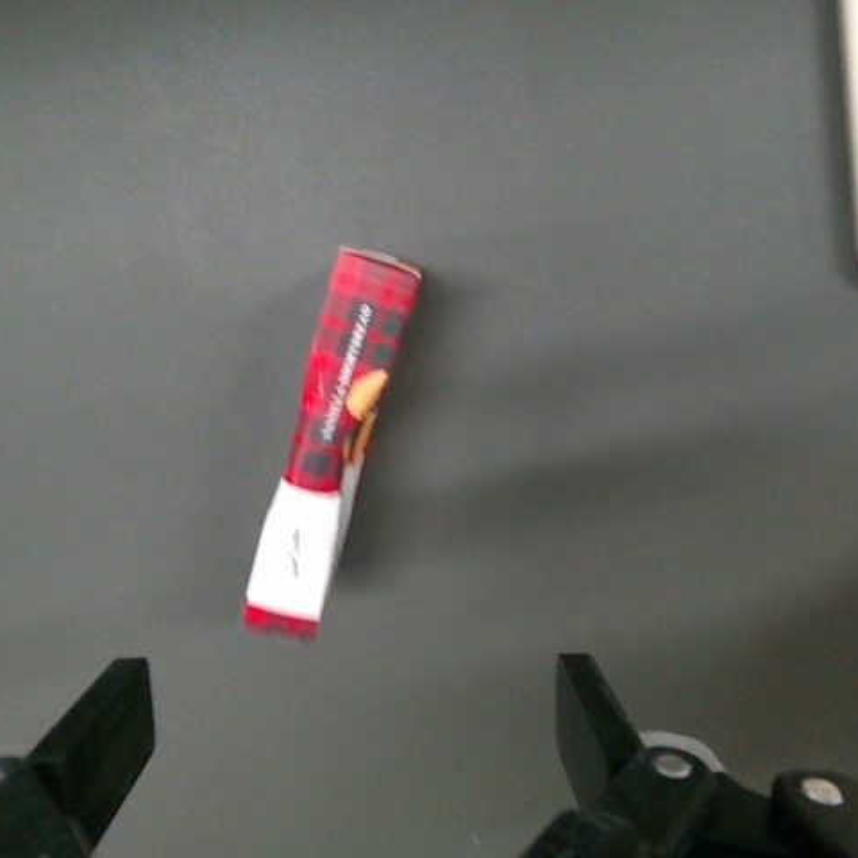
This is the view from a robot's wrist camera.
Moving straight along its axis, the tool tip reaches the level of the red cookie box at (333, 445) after 0.186 metres.
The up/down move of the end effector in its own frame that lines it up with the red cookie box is 0.018 metres up.
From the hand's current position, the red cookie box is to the left.
